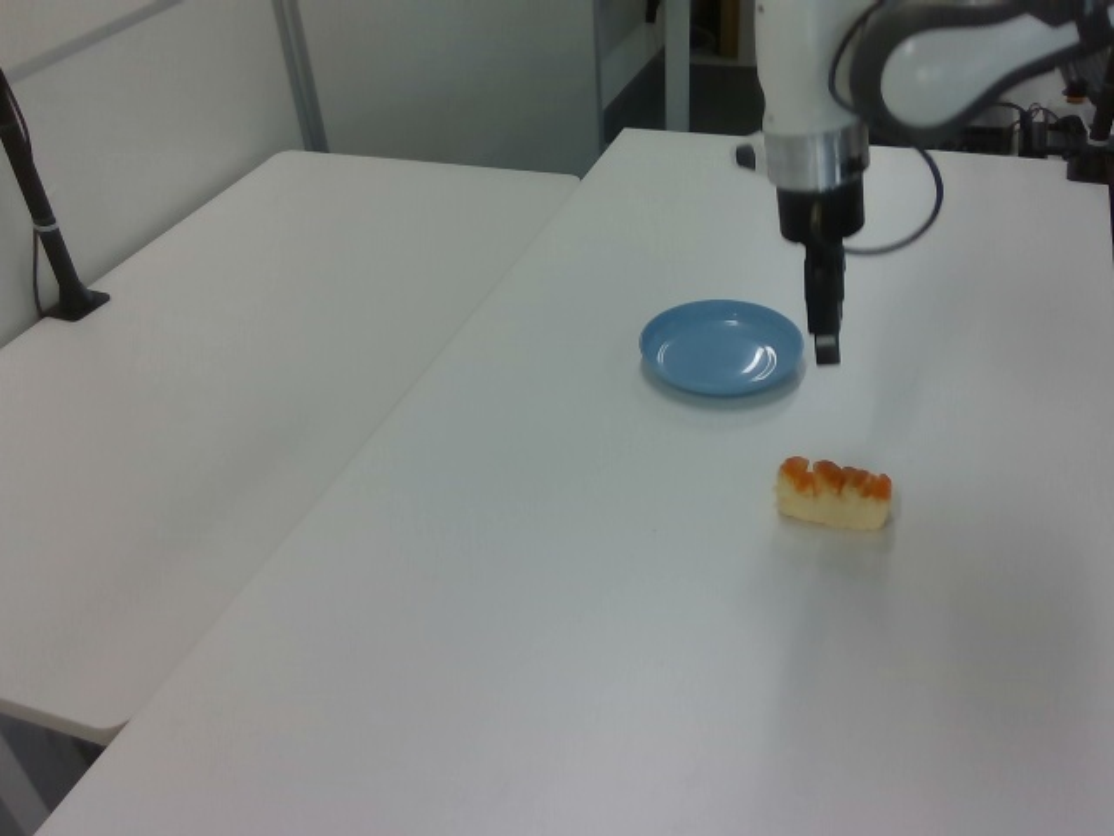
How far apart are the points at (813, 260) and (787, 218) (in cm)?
4.4
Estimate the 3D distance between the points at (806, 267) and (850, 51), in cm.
19.6
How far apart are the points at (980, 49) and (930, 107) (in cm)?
4.9
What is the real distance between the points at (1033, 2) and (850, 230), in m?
0.25
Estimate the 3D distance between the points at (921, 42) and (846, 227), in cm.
20.7
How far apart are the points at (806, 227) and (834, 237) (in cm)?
2.6
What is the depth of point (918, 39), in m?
0.75
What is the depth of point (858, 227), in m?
0.94
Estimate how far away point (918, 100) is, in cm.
76.4
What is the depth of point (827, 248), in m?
0.94
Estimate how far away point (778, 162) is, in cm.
91.4
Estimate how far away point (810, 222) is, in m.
0.93
